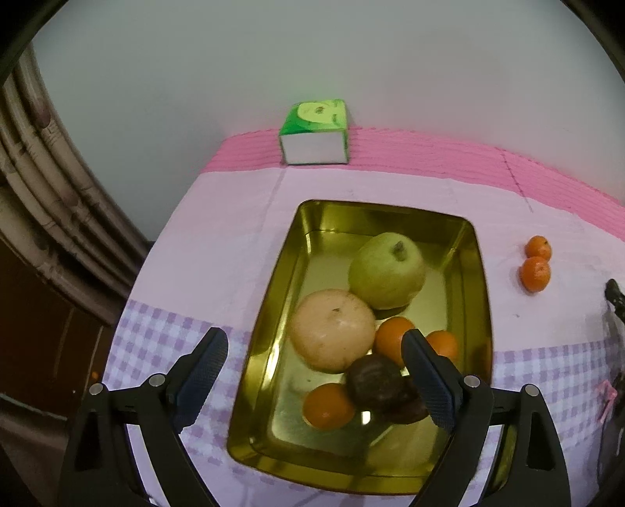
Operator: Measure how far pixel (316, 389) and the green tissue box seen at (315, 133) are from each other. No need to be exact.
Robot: It comes to 12 inches.
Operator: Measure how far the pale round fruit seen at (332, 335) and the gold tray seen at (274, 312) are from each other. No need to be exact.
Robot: It comes to 2 inches.
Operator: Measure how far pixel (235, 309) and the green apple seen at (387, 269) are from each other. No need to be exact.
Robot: It comes to 6 inches.
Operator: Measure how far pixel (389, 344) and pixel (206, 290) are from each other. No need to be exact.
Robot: It comes to 7 inches.
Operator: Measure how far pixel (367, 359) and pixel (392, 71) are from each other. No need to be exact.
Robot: It comes to 16 inches.
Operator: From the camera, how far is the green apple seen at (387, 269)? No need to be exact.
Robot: It's roughly 6 inches from the lens.
